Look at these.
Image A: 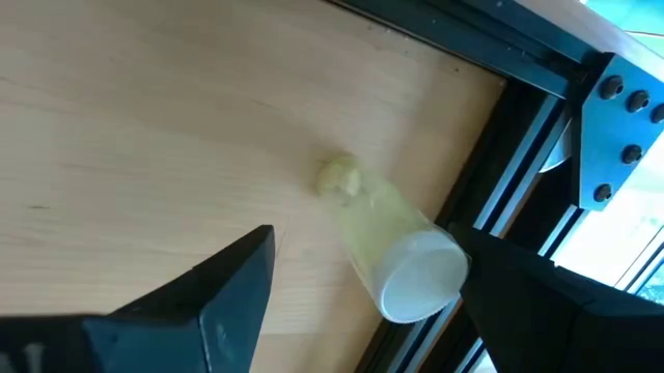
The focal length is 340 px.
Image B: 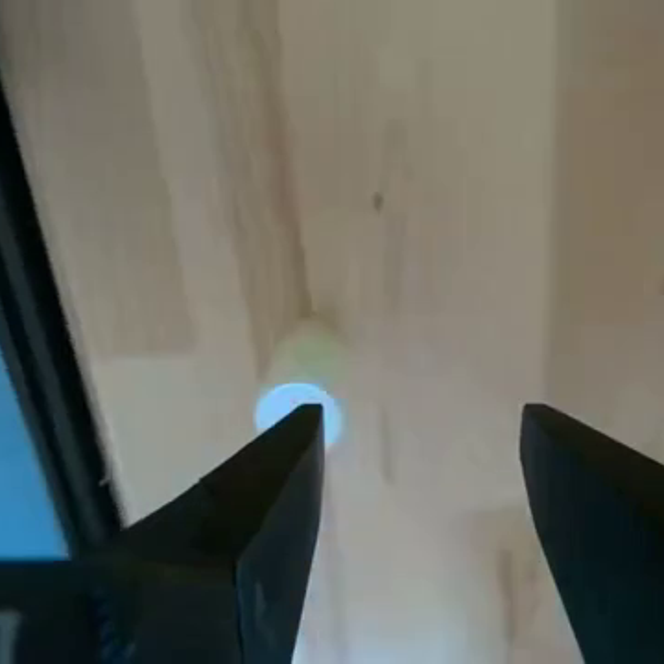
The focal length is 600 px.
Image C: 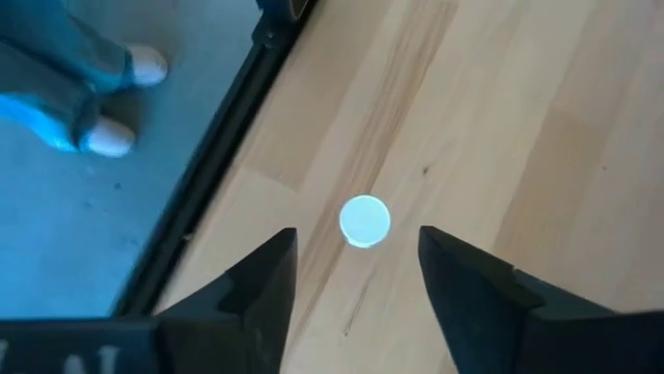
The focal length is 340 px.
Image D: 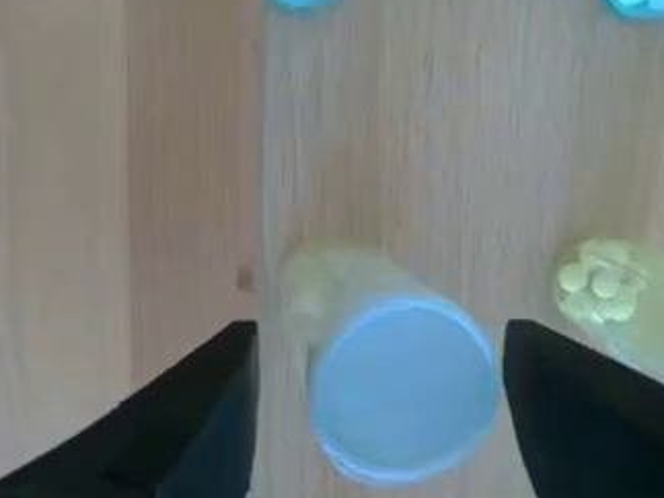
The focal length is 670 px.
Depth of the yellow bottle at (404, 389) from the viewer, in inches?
about 3.6 inches

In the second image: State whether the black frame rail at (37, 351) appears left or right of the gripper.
left

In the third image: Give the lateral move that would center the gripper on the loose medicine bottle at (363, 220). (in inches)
right by 0.3 inches

